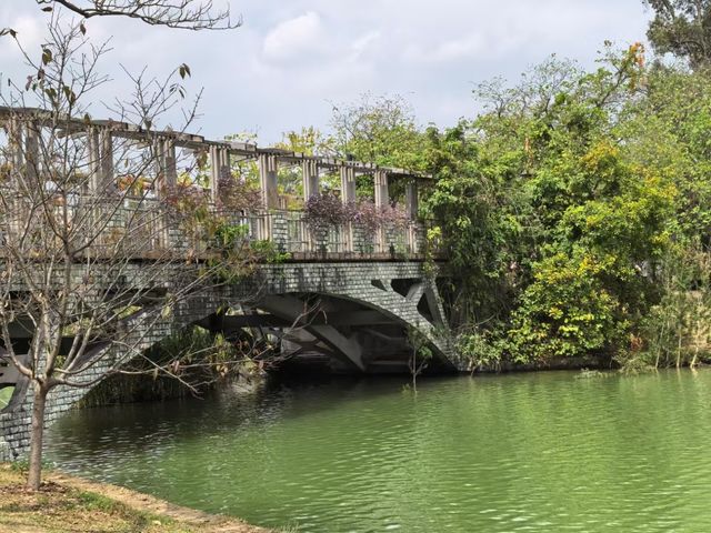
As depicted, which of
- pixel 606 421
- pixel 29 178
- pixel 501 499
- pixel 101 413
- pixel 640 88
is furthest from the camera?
pixel 640 88

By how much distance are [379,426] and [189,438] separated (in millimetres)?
3164

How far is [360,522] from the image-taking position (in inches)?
315

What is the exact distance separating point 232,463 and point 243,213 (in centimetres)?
468

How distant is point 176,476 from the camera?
34.0 feet

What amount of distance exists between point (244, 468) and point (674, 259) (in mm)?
13881

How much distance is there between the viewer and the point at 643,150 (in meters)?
23.4

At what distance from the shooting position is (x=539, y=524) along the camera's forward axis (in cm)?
771

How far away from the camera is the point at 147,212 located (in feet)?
26.5

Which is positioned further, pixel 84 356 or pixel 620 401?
pixel 620 401

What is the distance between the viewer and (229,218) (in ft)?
43.2

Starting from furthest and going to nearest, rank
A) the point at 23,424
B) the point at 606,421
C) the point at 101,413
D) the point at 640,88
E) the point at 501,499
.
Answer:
the point at 640,88, the point at 101,413, the point at 606,421, the point at 23,424, the point at 501,499

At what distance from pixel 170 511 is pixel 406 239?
12.5 m

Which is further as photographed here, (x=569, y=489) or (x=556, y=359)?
(x=556, y=359)

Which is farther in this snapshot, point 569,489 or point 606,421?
point 606,421

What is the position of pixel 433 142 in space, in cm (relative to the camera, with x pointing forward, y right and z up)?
(2033, 193, 306)

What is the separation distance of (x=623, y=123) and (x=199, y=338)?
15.2 m

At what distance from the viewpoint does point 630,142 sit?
25.1 m

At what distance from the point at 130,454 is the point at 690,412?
29.2ft

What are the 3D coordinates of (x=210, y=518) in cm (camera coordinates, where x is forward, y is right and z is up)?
(730, -129, -223)

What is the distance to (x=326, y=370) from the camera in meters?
24.0

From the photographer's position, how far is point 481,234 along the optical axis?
2036cm

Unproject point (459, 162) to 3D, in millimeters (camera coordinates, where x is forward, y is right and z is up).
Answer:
(19984, 2522, 2522)
